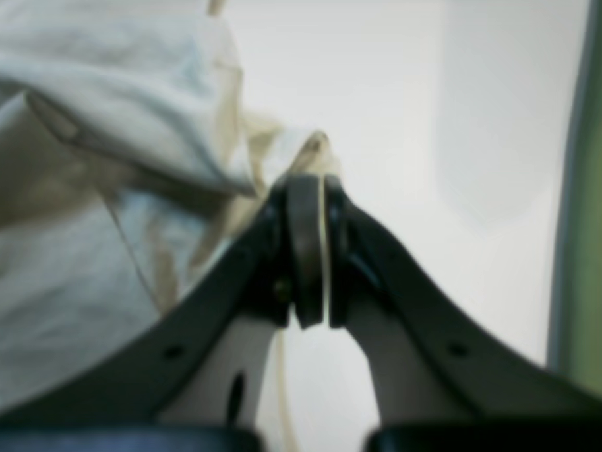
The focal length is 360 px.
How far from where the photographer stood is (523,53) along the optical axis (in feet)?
0.769

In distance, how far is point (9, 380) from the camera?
0.152 m

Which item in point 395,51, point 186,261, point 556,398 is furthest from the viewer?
point 395,51

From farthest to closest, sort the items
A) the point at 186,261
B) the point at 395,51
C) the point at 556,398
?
1. the point at 395,51
2. the point at 186,261
3. the point at 556,398

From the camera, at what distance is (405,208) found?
7.99 inches

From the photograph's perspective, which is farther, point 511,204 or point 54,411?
point 511,204

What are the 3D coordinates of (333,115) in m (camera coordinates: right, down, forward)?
(0.019, -0.065, 0.213)

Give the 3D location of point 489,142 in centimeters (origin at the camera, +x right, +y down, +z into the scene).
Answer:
(11.6, -5.2, 21.7)

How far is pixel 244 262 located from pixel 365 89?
17.1cm

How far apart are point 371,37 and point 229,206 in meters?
0.146

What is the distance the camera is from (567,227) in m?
0.207

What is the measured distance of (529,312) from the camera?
195 mm

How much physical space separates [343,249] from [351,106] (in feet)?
0.476

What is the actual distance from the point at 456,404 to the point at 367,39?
230mm

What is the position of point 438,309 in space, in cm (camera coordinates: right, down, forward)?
(2.6, 1.6, 6.6)

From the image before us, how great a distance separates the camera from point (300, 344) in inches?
7.18

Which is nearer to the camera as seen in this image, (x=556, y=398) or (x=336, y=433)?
(x=556, y=398)

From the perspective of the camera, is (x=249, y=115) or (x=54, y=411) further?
(x=249, y=115)

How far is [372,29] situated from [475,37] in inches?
2.76

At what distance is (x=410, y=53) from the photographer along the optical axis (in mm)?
227

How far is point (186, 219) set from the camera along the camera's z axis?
0.175m

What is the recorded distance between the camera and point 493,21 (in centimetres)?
23.9
